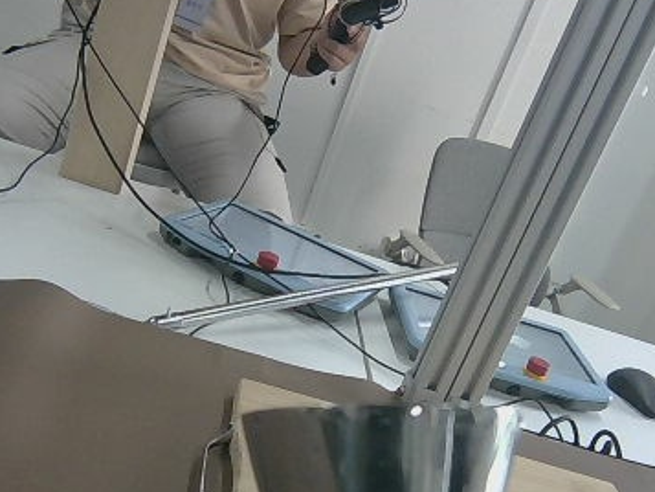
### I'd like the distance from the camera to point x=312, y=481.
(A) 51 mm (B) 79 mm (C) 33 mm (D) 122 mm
(D) 122 mm

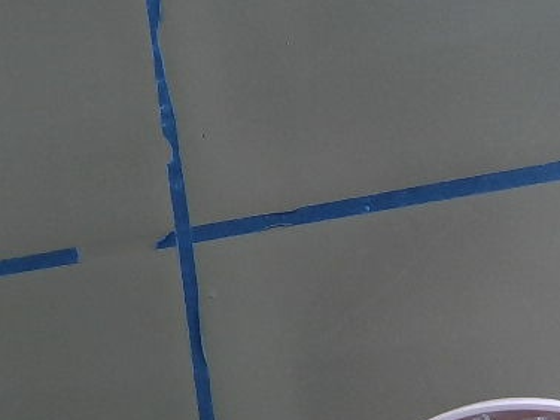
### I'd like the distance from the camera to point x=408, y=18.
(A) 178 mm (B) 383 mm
(B) 383 mm

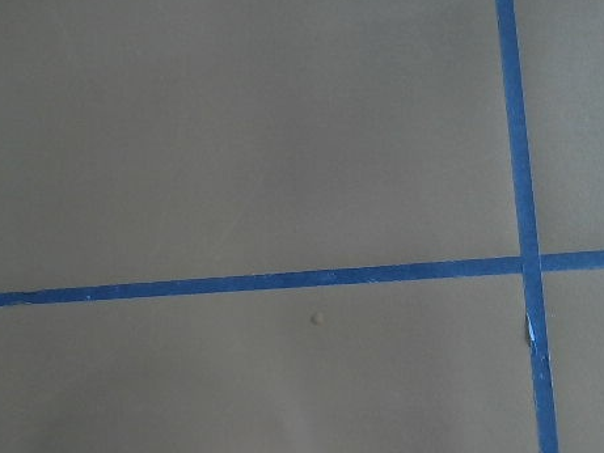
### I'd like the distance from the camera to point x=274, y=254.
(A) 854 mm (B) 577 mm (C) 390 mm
(C) 390 mm

